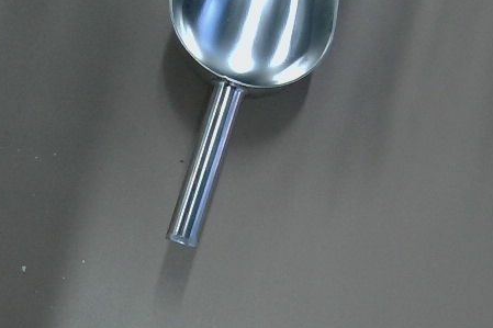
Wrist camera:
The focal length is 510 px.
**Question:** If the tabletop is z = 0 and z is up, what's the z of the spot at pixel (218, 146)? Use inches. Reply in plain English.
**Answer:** Measured up from the tabletop, the spot at pixel (218, 146) is at 2.0 inches.

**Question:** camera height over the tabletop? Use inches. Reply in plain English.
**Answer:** The lens's height over the tabletop is 13.1 inches.

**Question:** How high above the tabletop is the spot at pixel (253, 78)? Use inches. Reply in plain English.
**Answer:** Measured up from the tabletop, the spot at pixel (253, 78) is at 1.1 inches.

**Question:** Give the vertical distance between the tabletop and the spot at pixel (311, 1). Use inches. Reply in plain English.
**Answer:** Measured up from the tabletop, the spot at pixel (311, 1) is at 1.1 inches.

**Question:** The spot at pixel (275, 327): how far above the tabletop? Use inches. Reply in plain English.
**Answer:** Relative to the tabletop, the height of the spot at pixel (275, 327) is 0.0 inches.

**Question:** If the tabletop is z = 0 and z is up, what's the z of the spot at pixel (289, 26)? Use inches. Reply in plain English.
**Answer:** Relative to the tabletop, the height of the spot at pixel (289, 26) is 1.0 inches.

